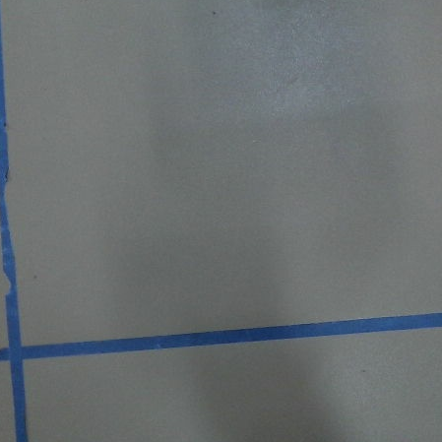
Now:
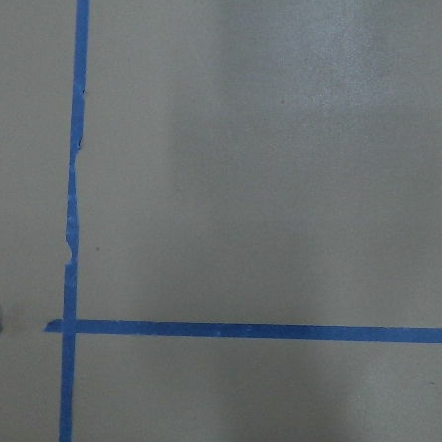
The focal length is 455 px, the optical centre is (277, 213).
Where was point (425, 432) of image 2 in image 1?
[363, 417]
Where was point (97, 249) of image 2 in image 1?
[35, 277]
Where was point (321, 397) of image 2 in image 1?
[262, 395]
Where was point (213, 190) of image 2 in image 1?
[140, 208]
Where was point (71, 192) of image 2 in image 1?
[3, 224]
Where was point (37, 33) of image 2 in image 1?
out of view
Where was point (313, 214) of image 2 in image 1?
[238, 221]
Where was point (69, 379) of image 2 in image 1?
[21, 404]
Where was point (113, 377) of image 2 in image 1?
[63, 398]
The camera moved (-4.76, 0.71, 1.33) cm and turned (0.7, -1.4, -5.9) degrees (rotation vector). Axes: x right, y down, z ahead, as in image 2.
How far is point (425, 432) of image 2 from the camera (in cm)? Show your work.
Match in image 1: (363, 417)
Lens distortion: small
With the camera's turn undone = (363, 417) rotated by (-0.7, 1.4, 5.9) degrees = (353, 433)
Shift in x = 353 - 425 = -72 px
Pixels from centre = 353 - 277 = 76 px
Depth = (focal length * move right - pixels from centre * move ahead) / shift = (455 * (-4.76) - 76 * 1.33) / (-72) = (-2165.8 - 101.08) / (-72) = -2266.88 / (-72) = 31.5 cm
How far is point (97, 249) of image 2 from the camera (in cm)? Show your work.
Match in image 1: (35, 277)
Lens distortion: small
With the camera's turn undone = (35, 277) rotated by (-0.7, 1.4, 5.9) degrees = (43, 257)
Shift in x = 43 - 97 = -54 px
Pixels from centre = 43 - 277 = -234 px
Depth = (focal length * move right - pixels from centre * move ahead) / shift = (455 * (-4.76) - (-234) * 1.33) / (-54) = (-2165.8 - (-311.22)) / (-54) = -1854.58 / (-54) = 34.3 cm
